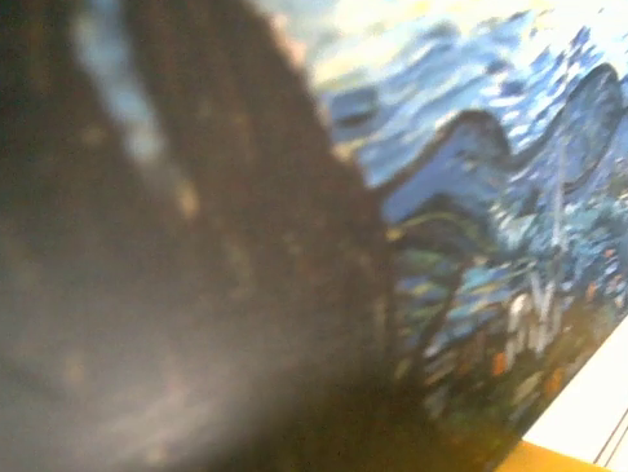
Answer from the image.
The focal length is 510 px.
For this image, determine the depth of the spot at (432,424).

6.1 cm

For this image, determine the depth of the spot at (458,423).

6.3 cm

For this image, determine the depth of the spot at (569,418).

36.8 cm

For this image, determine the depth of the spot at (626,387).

55.2 cm

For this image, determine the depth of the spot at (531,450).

7.3 cm

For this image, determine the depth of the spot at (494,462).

6.7 cm

